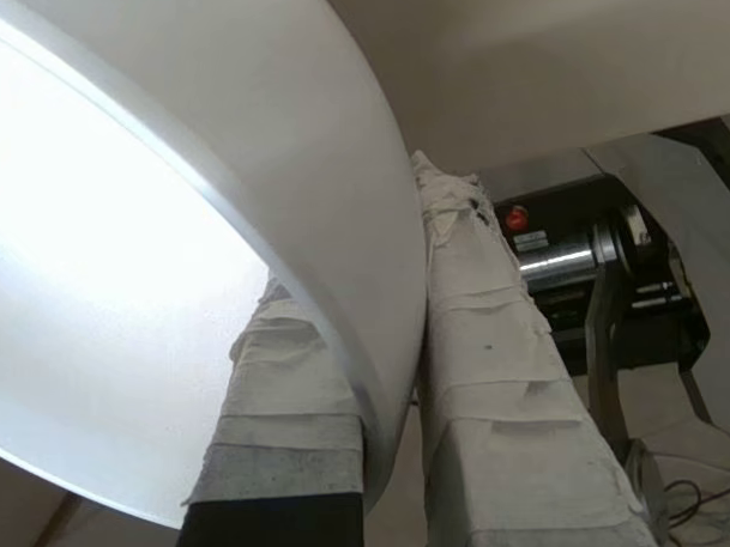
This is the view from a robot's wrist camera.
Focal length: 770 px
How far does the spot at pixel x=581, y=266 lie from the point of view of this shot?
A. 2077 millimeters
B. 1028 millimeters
B. 1028 millimeters
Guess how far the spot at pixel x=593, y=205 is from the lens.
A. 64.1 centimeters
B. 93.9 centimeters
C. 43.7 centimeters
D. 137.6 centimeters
B. 93.9 centimeters
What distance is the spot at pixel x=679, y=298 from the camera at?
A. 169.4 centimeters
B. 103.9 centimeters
B. 103.9 centimeters
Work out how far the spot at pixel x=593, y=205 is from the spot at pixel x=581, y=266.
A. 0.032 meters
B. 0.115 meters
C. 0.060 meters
B. 0.115 meters
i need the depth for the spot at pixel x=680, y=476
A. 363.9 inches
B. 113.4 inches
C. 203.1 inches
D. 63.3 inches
D. 63.3 inches
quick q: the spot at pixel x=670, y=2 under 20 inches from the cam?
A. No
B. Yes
B. Yes
